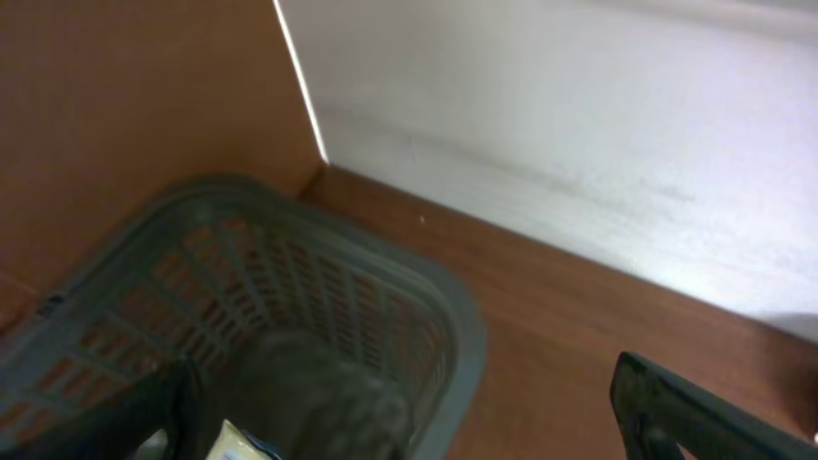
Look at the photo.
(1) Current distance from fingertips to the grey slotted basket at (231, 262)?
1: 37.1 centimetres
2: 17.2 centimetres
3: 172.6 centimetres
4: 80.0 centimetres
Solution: 1
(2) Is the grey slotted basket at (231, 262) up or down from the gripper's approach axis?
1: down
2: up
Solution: 1
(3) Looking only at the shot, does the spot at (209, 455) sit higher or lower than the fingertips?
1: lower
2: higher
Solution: 1
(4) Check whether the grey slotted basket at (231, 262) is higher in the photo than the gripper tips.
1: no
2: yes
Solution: 2
